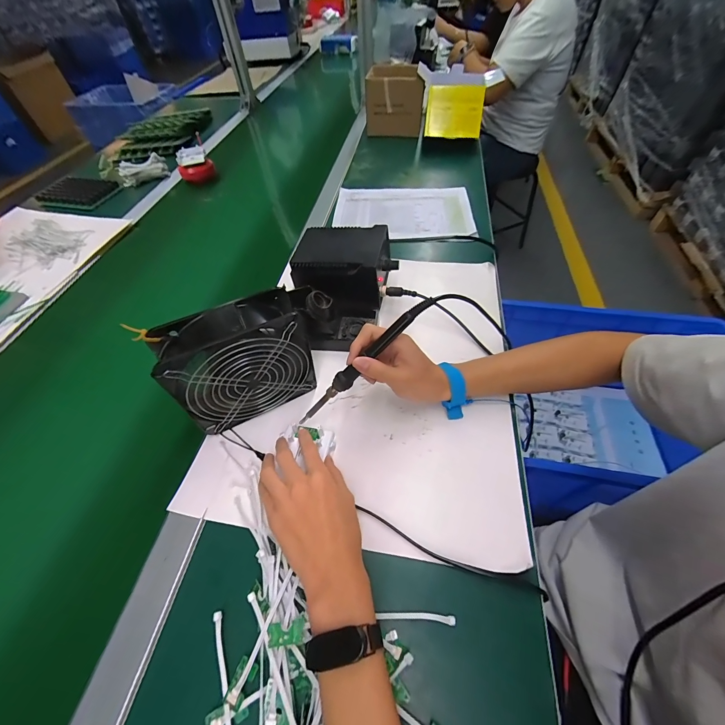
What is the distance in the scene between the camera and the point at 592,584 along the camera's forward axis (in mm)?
369

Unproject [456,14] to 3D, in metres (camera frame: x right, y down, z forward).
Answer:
(0.485, -1.800, 1.637)

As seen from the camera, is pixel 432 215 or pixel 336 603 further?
pixel 432 215

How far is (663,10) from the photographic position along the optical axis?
133.0cm

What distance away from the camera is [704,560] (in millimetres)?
279

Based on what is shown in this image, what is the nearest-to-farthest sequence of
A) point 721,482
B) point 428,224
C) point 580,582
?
point 721,482 → point 580,582 → point 428,224

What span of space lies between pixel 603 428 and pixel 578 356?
0.591 meters

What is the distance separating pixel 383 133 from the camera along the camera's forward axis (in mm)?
930

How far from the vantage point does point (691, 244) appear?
129.3cm

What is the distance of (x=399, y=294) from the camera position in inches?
20.00

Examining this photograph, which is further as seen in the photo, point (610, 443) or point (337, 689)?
point (610, 443)

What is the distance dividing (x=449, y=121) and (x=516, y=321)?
1.743ft

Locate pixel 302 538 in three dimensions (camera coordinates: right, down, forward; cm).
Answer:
(-5.4, 15.9, 28.6)

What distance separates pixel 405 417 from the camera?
1.356 feet

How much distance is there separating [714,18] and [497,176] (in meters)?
0.830

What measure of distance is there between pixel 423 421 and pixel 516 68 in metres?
1.203

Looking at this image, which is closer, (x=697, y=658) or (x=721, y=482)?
(x=697, y=658)

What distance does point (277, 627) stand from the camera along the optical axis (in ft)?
0.895

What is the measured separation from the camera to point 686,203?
132.3cm

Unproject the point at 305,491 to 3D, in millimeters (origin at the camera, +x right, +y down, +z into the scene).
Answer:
(-55, 123, 301)

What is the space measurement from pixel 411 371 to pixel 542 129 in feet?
4.188

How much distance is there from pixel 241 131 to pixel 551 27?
1.009 metres

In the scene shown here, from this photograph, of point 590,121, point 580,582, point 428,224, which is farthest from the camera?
point 590,121
